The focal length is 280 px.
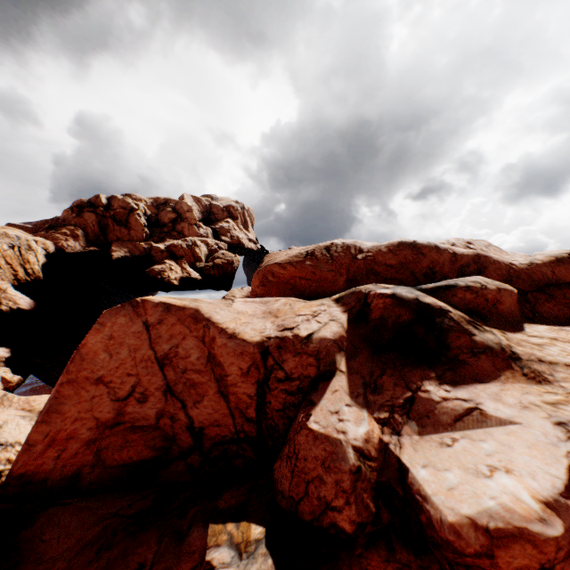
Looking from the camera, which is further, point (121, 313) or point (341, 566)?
point (121, 313)

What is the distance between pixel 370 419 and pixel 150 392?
13582 millimetres

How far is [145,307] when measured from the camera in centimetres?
1972

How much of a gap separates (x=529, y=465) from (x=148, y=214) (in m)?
77.4

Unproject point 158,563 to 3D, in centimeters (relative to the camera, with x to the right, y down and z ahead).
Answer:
(-531, 1173, 1202)

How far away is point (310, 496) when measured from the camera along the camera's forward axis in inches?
476

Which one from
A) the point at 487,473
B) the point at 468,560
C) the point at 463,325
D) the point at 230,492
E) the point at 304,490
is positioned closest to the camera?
the point at 468,560

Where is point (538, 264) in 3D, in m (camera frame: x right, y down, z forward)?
(20.50, -1.69, 23.06)

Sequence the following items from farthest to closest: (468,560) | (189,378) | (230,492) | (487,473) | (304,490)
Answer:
(189,378)
(230,492)
(304,490)
(487,473)
(468,560)

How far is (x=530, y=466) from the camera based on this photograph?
390 inches

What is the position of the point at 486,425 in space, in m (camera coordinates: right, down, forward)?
(8.75, 6.08, 12.36)

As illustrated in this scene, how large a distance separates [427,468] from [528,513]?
3.23 metres

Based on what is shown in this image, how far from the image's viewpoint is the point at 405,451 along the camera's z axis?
12.4 meters

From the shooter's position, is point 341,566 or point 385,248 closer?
point 341,566

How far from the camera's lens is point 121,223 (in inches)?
2443

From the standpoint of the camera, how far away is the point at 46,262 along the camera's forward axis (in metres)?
47.6

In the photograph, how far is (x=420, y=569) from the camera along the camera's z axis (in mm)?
10234

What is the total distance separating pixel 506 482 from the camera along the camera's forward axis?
9516 mm

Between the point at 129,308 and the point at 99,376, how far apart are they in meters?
4.59

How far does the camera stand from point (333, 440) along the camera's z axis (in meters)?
12.4

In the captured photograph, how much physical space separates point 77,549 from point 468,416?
1847cm

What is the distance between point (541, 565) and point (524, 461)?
2888 millimetres

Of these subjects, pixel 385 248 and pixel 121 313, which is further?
pixel 385 248
